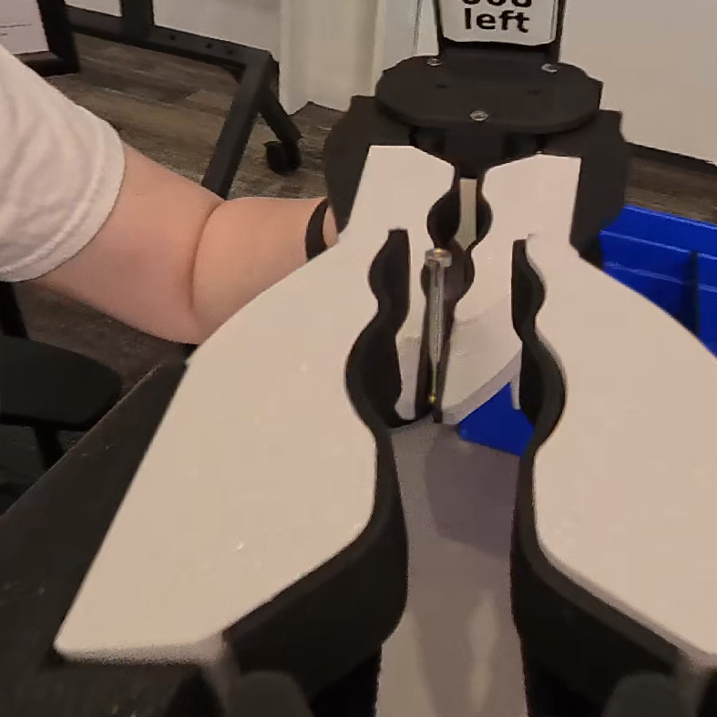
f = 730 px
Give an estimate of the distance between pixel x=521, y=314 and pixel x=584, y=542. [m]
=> They're about 0.052 meters apart.
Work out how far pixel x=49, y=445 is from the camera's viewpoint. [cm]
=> Roughly 109.9 centimeters.
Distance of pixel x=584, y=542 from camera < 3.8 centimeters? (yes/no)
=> no
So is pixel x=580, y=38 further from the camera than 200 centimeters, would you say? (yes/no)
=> yes
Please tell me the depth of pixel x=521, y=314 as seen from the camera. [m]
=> It's 0.115 meters away.
